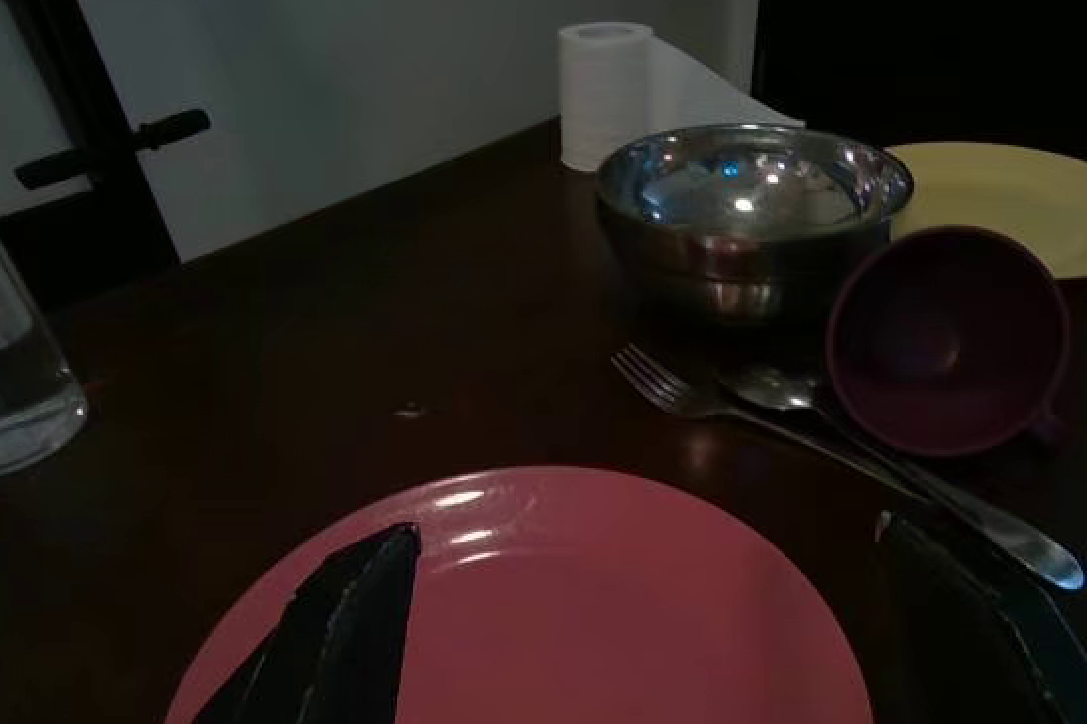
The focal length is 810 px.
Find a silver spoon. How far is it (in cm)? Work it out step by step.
Location: (766, 387)
Edge pixels: (744, 367), (1082, 571)
Size in the image = sqrt((1082 - 744)^2 + (571 - 367)^2) = 395 px
Physical size ≈ 17.1 cm
Depth = focal length * physical size / size in the image = 810 * 17.1 / 395 = 35.1 cm
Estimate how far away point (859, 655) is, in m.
0.270
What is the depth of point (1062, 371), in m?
0.329
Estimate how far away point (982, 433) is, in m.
0.338
